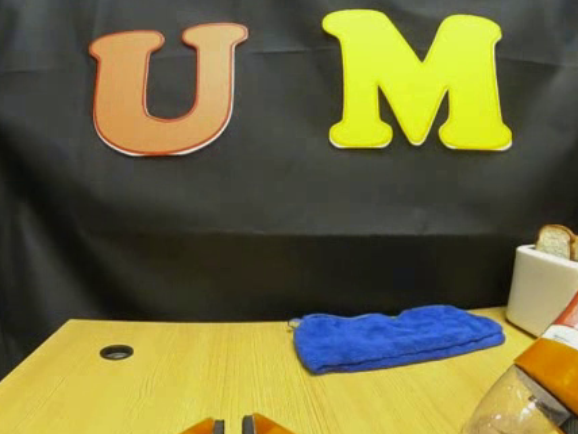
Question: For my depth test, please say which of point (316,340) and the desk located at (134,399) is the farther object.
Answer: Between point (316,340) and the desk located at (134,399), the greater distance from the camera belongs to point (316,340).

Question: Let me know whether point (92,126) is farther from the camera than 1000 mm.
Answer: no

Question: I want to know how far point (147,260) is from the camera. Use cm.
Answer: The distance between the lens and point (147,260) is 73.2 cm.

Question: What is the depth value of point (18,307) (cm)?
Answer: From where the picture was taken, point (18,307) is about 72.9 cm away.

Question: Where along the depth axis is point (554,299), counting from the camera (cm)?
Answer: Relative to the camera, point (554,299) sits at a depth of 58.0 cm.

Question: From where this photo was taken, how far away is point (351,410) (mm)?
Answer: Seen from the camera, point (351,410) lies at a depth of 455 mm.

